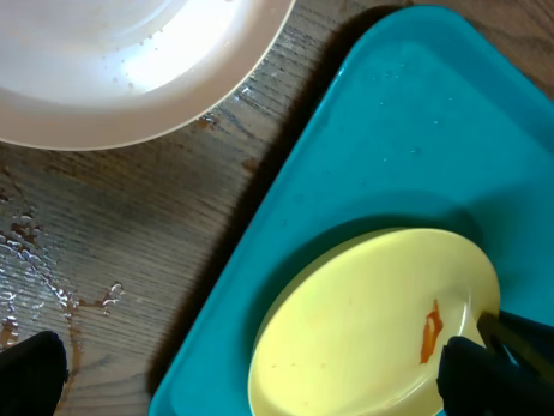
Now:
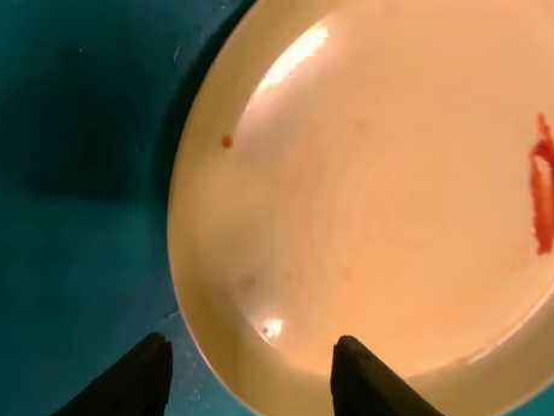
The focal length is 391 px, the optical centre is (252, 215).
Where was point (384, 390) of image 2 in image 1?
on the gripper
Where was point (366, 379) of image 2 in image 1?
on the gripper
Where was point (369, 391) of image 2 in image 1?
on the gripper
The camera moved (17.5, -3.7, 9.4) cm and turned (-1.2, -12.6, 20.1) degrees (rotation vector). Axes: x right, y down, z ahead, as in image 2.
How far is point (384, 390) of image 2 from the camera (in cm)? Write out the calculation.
In image 1: it moves with the camera, so can't triangulate
Depth by eye ≈ 6.7 cm
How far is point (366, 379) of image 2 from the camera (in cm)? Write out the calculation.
In image 1: it moves with the camera, so can't triangulate
Depth by eye ≈ 7.1 cm
